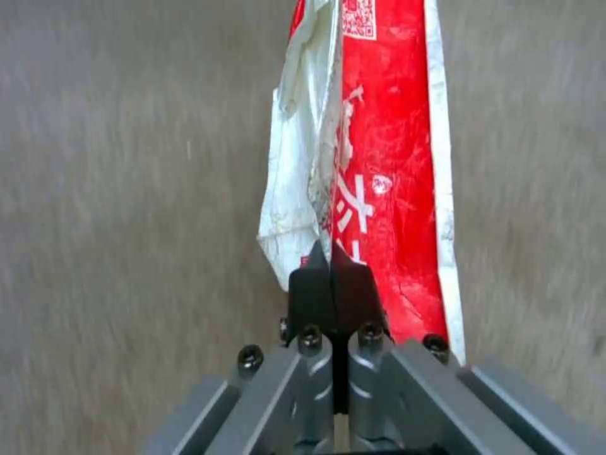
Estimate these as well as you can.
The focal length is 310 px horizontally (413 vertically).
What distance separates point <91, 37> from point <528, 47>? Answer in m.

0.414 m.

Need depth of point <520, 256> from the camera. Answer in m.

0.232 m.

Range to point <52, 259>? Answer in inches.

7.4 in.

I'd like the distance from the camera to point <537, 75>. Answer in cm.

30.9 cm.

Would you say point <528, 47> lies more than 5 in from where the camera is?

Yes.

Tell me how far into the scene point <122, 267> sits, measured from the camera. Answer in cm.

19.2 cm.

